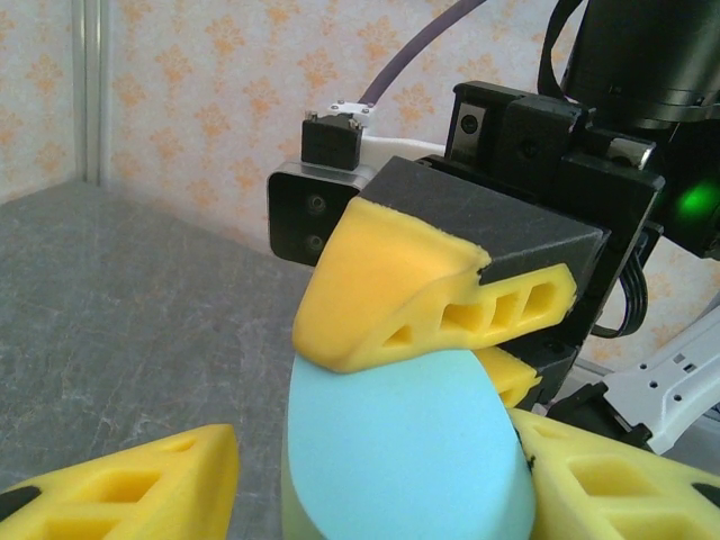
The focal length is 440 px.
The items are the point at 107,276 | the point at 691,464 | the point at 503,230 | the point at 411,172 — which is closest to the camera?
the point at 503,230

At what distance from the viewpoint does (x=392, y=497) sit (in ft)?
0.199

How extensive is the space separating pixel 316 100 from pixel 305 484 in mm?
641

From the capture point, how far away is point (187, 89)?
0.672m

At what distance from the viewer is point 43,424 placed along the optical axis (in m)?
0.375

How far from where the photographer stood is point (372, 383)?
80 millimetres

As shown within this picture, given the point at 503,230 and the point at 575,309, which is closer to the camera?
the point at 503,230

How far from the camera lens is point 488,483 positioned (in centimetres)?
6.4

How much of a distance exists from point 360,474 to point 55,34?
0.779 metres

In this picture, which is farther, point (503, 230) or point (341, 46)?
point (341, 46)

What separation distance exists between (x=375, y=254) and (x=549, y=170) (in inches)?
2.56

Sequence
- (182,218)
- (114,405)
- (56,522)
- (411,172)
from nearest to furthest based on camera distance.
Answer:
(56,522) < (411,172) < (114,405) < (182,218)

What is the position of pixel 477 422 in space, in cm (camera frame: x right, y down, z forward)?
(2.1, 2.6, 7.5)

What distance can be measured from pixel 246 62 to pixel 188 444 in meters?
0.661

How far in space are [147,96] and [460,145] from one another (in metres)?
0.694

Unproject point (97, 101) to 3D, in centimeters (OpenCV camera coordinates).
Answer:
(-40.5, -26.6, 68.9)

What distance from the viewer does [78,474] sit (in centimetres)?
6.8

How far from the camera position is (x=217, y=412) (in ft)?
1.435

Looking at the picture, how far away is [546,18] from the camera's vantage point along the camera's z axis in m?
0.532

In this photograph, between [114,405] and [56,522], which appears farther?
[114,405]

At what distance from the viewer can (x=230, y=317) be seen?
22.00 inches

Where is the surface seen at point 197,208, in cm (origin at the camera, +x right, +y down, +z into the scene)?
(-27.1, -10.8, 76.3)

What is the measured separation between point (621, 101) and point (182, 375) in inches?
17.50
